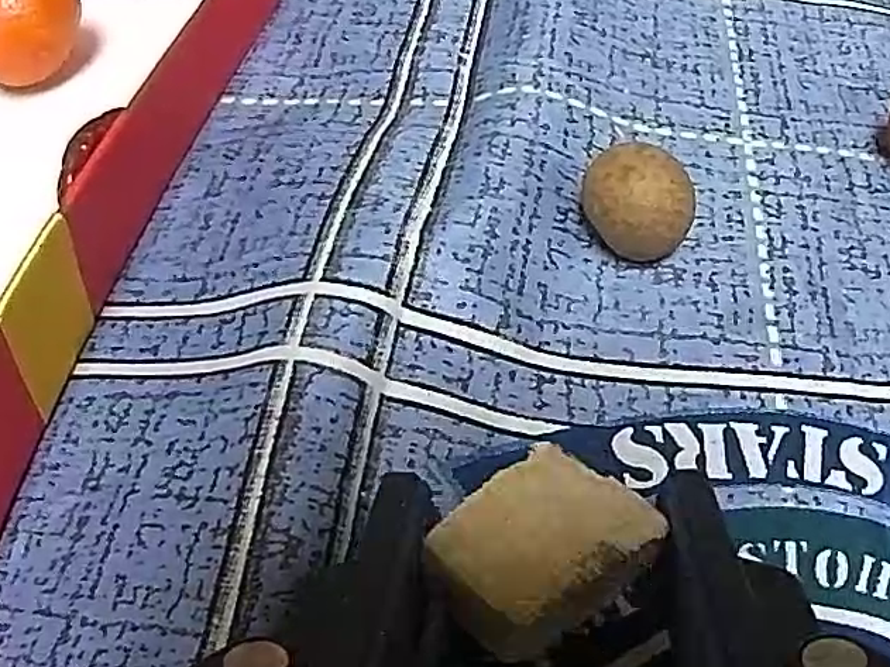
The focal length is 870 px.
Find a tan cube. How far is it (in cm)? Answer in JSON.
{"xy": [546, 552], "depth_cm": 9.5}
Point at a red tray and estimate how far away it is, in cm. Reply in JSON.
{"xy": [134, 136], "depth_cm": 13.7}
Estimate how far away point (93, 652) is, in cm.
9.6
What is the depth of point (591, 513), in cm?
9.8
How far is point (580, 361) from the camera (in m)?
0.136
